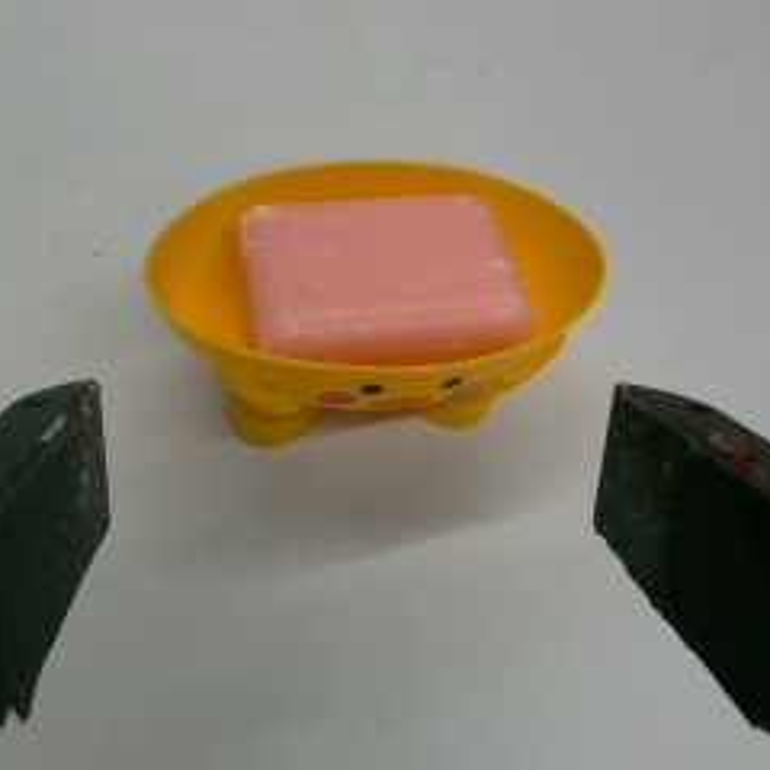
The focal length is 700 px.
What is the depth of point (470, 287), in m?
0.185
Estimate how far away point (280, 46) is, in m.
0.332
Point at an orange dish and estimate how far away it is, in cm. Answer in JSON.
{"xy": [360, 376], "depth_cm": 17.0}
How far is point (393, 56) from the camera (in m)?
0.335
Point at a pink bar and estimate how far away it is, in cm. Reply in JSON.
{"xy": [383, 277], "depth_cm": 18.5}
